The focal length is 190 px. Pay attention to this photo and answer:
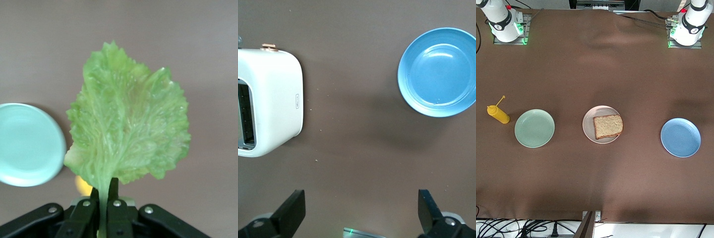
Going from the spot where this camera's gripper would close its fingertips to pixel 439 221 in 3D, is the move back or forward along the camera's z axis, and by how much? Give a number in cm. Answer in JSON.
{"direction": "back", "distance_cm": 6.3}

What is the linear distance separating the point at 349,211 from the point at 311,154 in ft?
0.744

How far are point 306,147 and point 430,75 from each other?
0.403 metres

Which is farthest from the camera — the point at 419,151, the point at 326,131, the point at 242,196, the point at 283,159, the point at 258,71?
the point at 242,196

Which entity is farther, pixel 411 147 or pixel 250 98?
pixel 411 147

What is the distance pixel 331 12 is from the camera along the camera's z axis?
18.18 inches

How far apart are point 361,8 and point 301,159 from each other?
0.453 m

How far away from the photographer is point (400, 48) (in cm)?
44.8

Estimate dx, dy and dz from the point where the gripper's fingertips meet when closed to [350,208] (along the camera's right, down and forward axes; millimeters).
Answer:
(-24, 224, 456)

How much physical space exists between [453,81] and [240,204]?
2.681ft

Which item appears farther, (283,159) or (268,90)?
(283,159)

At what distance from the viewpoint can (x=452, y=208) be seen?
53.6 cm

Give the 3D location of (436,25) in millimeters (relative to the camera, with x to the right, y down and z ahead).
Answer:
(177, -210, 416)

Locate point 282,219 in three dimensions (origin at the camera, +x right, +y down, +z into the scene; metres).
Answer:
(-0.044, 0.061, 0.119)

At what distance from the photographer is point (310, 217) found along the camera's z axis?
67.2 centimetres

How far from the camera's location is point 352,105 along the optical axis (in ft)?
1.696

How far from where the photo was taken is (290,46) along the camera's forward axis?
510 millimetres

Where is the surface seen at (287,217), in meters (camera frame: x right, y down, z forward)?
(-0.044, 0.062, 0.124)

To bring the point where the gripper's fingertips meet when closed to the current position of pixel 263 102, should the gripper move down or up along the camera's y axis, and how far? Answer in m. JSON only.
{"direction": "up", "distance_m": 0.096}

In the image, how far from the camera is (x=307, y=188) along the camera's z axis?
63.6 centimetres

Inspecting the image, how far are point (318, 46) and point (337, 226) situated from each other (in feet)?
1.881

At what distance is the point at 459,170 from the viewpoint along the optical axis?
0.498 m

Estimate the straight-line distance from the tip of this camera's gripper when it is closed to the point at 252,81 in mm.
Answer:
320

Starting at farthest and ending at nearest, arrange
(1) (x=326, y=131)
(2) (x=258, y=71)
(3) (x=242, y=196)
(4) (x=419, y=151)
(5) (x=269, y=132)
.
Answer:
(3) (x=242, y=196)
(1) (x=326, y=131)
(4) (x=419, y=151)
(5) (x=269, y=132)
(2) (x=258, y=71)

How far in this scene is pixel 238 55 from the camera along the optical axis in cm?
37.3

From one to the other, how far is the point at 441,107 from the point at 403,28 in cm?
20.4

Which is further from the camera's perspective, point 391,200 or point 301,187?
point 301,187
